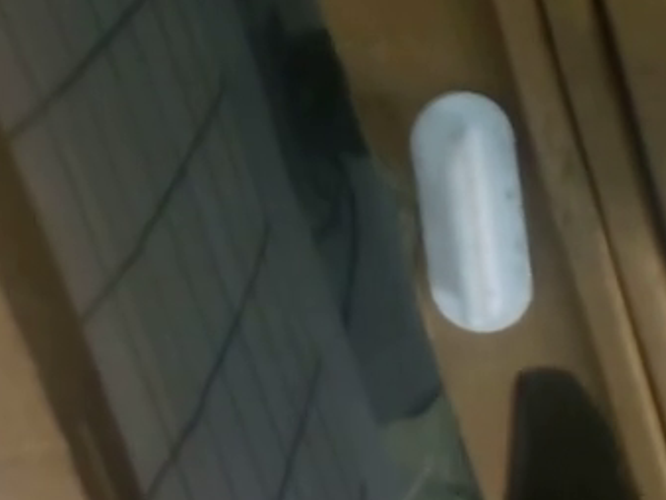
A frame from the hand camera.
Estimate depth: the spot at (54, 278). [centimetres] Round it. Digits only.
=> 22
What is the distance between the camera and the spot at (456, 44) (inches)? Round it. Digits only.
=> 7
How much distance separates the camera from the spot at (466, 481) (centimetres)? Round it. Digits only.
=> 21
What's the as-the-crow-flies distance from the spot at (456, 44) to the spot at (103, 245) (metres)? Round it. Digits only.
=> 0.08
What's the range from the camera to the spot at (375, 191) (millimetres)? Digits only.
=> 196
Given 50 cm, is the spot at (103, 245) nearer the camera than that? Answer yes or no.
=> Yes
